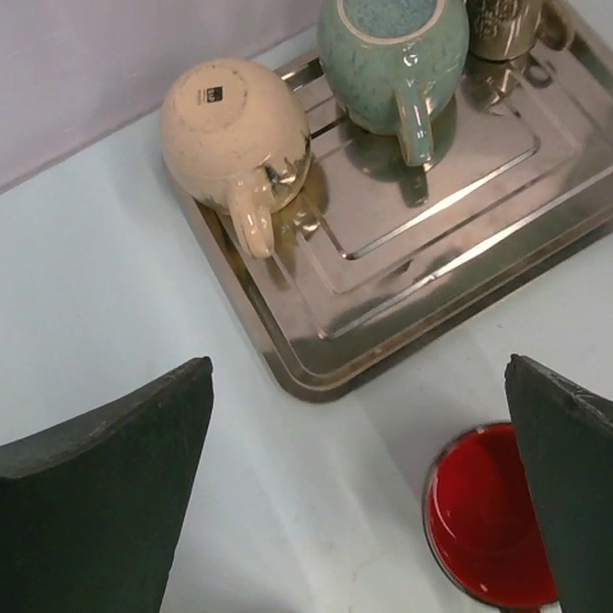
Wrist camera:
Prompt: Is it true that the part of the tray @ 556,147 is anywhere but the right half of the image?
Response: no

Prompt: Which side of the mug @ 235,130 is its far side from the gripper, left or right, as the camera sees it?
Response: left

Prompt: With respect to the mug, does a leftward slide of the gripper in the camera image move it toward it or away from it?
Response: toward it

